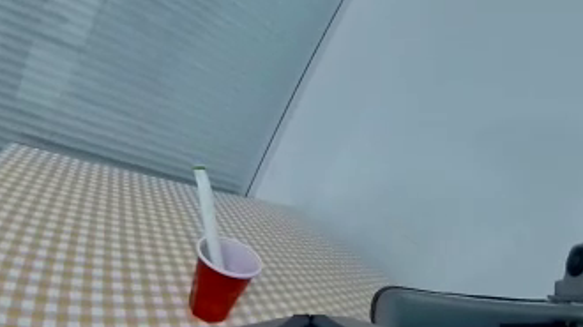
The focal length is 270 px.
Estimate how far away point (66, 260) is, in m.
0.22
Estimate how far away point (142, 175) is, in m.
0.52
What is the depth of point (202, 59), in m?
0.55
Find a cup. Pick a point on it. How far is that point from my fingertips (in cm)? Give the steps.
Where the fingertips would meet: at (324, 317), depth ~ 11.0 cm
Cup: at (216, 290), depth ~ 24.8 cm
Forward = object depth - fingertip depth = 24.8 - 11.0 = 13.8 cm
Right of the fingertips ~ -9.7 cm
Down from the fingertips ~ 4.1 cm
Distance = sqrt(forward**2 + right**2 + down**2) = sqrt(13.8**2 + (-9.7)**2 + 4.1**2) = 17.4 cm
